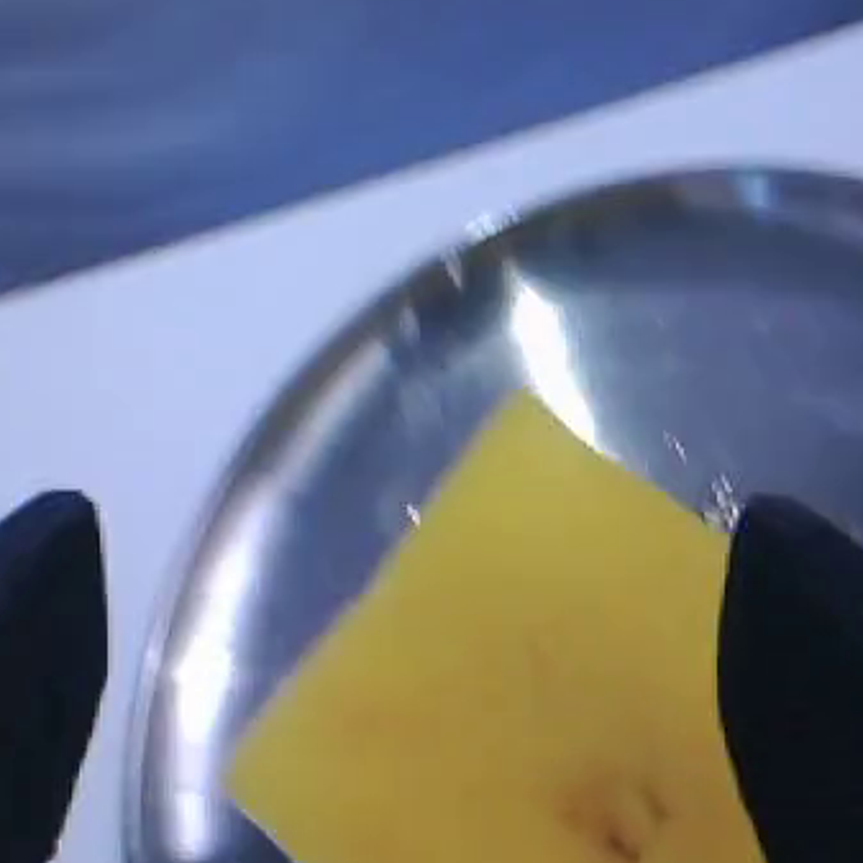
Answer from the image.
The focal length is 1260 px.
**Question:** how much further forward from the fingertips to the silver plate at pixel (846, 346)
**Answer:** 178 millimetres

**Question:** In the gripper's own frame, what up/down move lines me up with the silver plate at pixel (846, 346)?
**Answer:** down: 44 millimetres

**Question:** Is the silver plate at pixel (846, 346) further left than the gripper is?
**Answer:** no

